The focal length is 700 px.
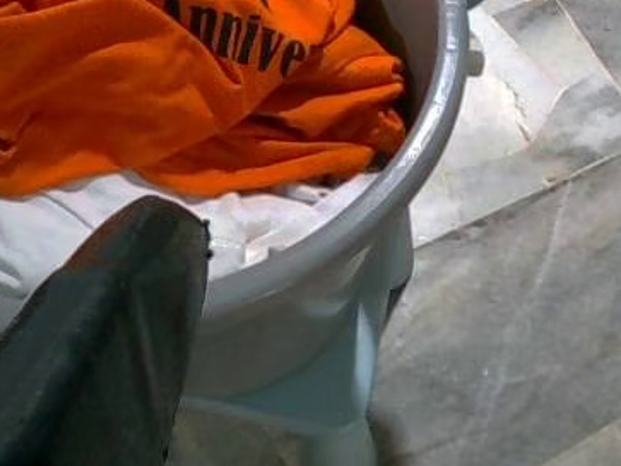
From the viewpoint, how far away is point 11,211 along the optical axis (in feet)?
0.98

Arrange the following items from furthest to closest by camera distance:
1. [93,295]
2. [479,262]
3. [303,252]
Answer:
[479,262]
[303,252]
[93,295]

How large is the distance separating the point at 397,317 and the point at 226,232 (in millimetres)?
578

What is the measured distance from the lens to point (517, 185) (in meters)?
0.92

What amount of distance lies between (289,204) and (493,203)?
64.2cm

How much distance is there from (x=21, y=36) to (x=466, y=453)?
0.67 m

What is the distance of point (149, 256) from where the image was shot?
85 mm

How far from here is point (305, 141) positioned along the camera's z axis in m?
0.34

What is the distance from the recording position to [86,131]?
300mm

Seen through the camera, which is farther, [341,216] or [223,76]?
[223,76]

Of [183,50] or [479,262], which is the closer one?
[183,50]

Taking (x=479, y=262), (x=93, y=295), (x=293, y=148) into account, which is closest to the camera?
(x=93, y=295)

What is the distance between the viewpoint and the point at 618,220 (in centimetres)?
89.7

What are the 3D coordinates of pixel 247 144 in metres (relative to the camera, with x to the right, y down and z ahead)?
(-0.029, -0.041, 0.329)

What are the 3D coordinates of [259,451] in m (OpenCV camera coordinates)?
(-0.056, 0.250, 0.801)

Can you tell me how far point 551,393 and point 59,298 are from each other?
823mm

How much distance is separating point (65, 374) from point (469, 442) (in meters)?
0.79

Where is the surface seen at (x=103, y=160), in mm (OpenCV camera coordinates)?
(-88, -31, 306)

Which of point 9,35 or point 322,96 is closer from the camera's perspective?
point 9,35

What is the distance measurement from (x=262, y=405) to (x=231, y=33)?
336 mm

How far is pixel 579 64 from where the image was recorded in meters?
1.00

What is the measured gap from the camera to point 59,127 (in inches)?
11.74

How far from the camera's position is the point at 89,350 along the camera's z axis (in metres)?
0.07
